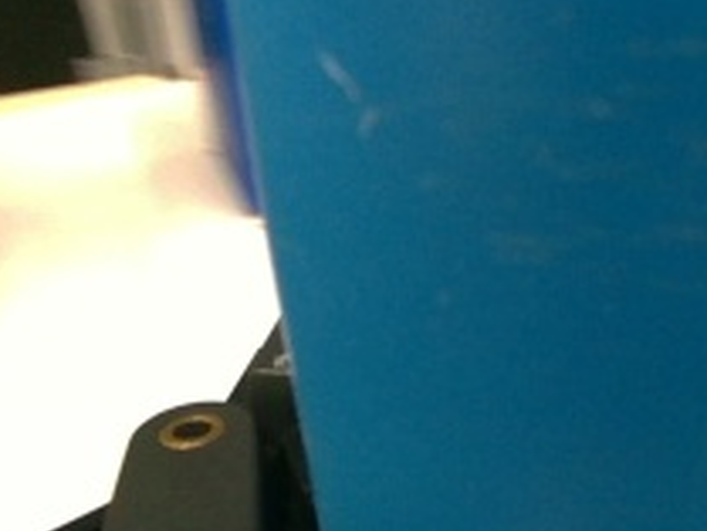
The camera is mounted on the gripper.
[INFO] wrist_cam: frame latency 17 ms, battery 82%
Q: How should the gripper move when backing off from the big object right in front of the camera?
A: Slowly, without scraping its surface.
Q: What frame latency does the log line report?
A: The log line reports a frame latency of 17 ms.
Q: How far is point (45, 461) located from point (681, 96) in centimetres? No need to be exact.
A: A string stretched from point (45, 461) to point (681, 96) would measure 27cm.
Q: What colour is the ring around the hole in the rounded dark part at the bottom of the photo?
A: Gold or brass.
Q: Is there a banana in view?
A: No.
